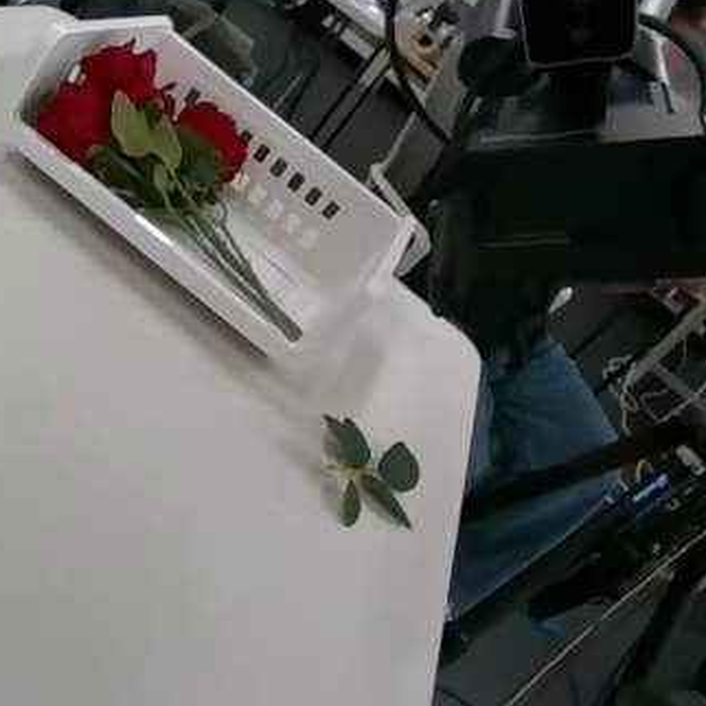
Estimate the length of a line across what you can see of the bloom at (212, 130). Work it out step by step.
Actual size ~ 8.2 cm
Endpoints: (192, 105), (240, 165)
Apparent size = sqrt((240 - 192)**2 + (165 - 105)**2) = 77 px
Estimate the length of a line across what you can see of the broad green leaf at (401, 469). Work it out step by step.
Actual size ~ 3.7 cm
Endpoints: (386, 454), (415, 483)
Apparent size = sqrt((415 - 386)**2 + (483 - 454)**2) = 41 px
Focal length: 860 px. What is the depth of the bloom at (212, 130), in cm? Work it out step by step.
Distance = focal length * actual size / apparent size = 860 * 8.2 / 77 = 91.6 cm
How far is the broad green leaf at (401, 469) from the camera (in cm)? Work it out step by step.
Distance = focal length * actual size / apparent size = 860 * 3.7 / 41 = 77.6 cm
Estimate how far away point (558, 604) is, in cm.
126.4
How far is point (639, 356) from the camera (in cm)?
400.9
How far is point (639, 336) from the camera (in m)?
4.492
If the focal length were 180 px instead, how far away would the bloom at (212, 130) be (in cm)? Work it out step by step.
Distance = focal length * actual size / apparent size = 180 * 8.2 / 77 = 19.2 cm
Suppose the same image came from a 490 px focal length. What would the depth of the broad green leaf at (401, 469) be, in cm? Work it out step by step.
Distance = focal length * actual size / apparent size = 490 * 3.7 / 41 = 44.2 cm
